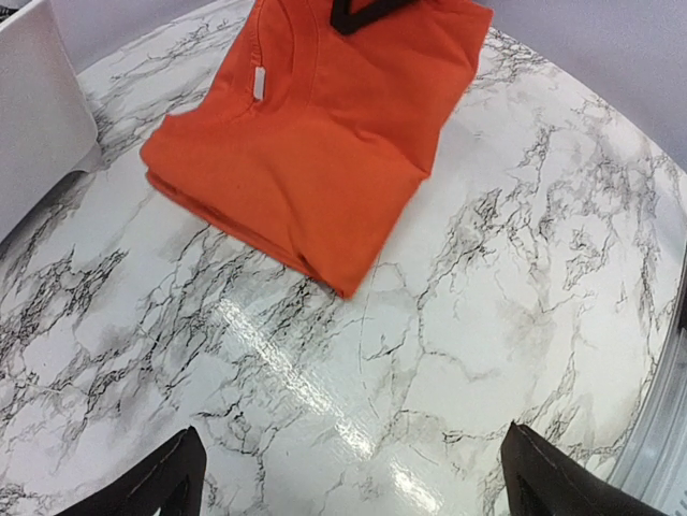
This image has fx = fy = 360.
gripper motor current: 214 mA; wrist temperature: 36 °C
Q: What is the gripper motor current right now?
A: The gripper motor current is 214 mA.
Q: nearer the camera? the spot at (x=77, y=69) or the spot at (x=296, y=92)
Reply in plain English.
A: Comparing how far the spot at (x=77, y=69) and the spot at (x=296, y=92) are from the camera, the nearer is the spot at (x=296, y=92).
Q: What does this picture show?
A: It shows an orange cloth item, probably a folded garment, on a white marble-patterned surface, with dark gripper tips at the bottom edge.
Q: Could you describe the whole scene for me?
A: A piece of bright orange fabric, which looks like a folded garment, lies on a white surface with grey marble veining. A plain pale object stands at the left edge, and something dark touches the top of the fabric. Two dark gripper tips show at the bottom of the view.
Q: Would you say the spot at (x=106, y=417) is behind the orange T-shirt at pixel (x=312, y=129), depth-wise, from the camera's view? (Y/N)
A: N
